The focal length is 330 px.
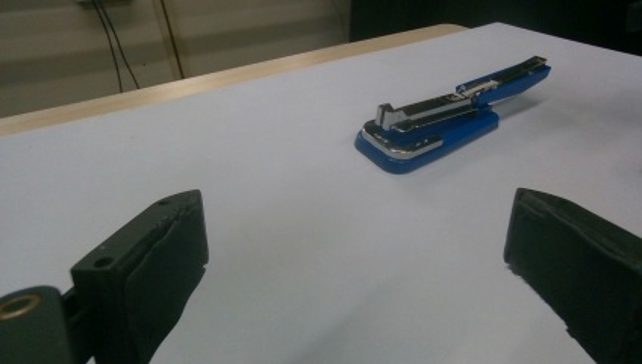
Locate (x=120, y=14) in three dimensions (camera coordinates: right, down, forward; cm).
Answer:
(-70.7, -59.1, 114.7)

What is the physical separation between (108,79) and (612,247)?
1463mm

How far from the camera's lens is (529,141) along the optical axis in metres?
0.28

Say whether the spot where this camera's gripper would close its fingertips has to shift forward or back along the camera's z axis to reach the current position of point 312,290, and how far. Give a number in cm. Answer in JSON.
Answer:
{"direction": "forward", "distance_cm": 5.9}

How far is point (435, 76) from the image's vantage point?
1.271ft

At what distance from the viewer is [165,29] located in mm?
1261

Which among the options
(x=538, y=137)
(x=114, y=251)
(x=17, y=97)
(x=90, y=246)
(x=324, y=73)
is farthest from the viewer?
(x=17, y=97)

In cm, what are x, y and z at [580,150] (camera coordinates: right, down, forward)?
(21.7, -2.6, 27.2)

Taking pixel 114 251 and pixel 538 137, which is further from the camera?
pixel 538 137

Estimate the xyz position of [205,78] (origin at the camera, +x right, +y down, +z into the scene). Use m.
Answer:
(-0.156, -0.140, 0.439)

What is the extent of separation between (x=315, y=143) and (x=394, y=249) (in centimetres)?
12.1

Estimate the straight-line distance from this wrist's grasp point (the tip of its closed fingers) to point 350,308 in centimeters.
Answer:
7.6

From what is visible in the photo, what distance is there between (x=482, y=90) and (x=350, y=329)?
237 mm

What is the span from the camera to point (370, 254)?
191 millimetres

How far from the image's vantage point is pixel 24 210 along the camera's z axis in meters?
0.21

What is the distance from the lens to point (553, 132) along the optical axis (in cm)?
29.4

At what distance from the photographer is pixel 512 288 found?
17.4cm

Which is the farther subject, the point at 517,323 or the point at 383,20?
the point at 383,20

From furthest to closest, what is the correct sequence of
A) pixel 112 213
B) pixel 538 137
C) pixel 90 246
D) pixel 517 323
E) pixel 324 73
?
pixel 324 73
pixel 538 137
pixel 112 213
pixel 90 246
pixel 517 323

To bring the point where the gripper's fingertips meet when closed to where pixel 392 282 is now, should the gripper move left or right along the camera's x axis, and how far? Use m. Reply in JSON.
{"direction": "right", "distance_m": 0.029}

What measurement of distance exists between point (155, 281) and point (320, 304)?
0.368 feet

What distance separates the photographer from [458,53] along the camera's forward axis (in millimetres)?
449

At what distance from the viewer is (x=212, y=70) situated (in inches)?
57.28

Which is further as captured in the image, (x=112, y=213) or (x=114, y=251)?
(x=112, y=213)

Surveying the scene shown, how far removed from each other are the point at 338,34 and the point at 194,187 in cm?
171.9

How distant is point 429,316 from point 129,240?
0.14 m

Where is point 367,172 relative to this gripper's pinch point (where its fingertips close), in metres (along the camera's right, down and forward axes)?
(0.025, -0.015, 0.135)
